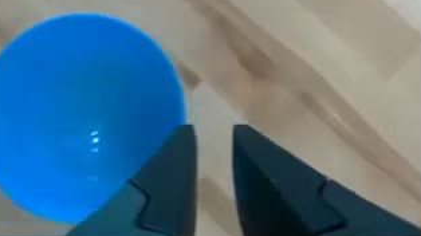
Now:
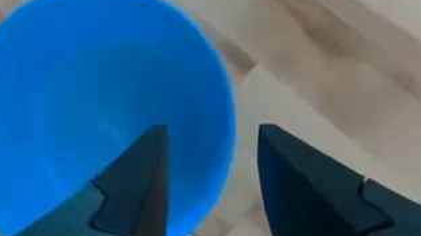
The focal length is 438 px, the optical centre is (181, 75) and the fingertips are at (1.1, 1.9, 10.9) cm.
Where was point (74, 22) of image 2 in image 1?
[70, 42]
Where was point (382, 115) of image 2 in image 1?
[290, 124]
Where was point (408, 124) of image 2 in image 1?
[307, 131]
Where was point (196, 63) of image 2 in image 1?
[159, 77]
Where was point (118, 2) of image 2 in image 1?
[105, 31]
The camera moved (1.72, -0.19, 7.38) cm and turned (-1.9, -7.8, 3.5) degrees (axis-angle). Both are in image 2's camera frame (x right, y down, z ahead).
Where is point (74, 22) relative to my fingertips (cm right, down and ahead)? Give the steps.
In image 1: (70, 42)
Lens distortion: small
Without the rotation = (70, 42) rotated by (1.9, 7.8, -3.5) degrees = (129, 33)
Disparity in x = 129 − 74 = 55 px
Pixels from centre = 129 − 181 = -52 px
Depth = (focal length × move right − pixels from centre × move ahead) / disparity = (438 × 1.72 − (-52) × 7.38) / 55 = (753.36 − (-383.76)) / 55 = 1137.12 / 55 = 20.7 cm
Right of the camera = (x − centre x) × depth / focal length = (74 − 181) × 20.7 / 438 = -5.1 cm
Down from the camera = (y − centre y) × depth / focal length = (22 − 75) × 20.7 / 438 = -2.5 cm
Offset = (right, down, depth) − fingertips = (-5.1, -2.5, 20.7) − (1.1, 1.9, 10.9) = (-6.2, -4.4, 9.8) cm
If I closed now, would that point be between the fingertips? no
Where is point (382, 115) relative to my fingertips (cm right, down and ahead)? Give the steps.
In image 1: (290, 124)
Lens distortion: small, but the shift is too small to rely on once the turn is undone
Estimated depth ≈ 21.3 cm
Right of the camera = (x − centre x) × depth / focal length = (382 − 181) × 21.3 / 438 = 9.8 cm
Down from the camera = (y − centre y) × depth / focal length = (115 − 75) × 21.3 / 438 = 1.9 cm
Offset = (right, down, depth) − fingertips = (9.8, 1.9, 21.3) − (1.1, 1.9, 10.9) = (8.7, 0.0, 10.4) cm
If I closed now, would that point be between the fingertips? no
